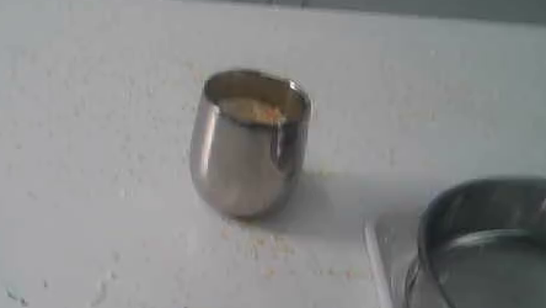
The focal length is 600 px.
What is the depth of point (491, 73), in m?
0.610
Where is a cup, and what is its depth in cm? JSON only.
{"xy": [250, 144], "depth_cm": 35.2}
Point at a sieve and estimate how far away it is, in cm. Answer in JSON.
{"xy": [509, 301], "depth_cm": 34.6}
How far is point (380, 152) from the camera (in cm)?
47.3
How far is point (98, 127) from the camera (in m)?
0.459
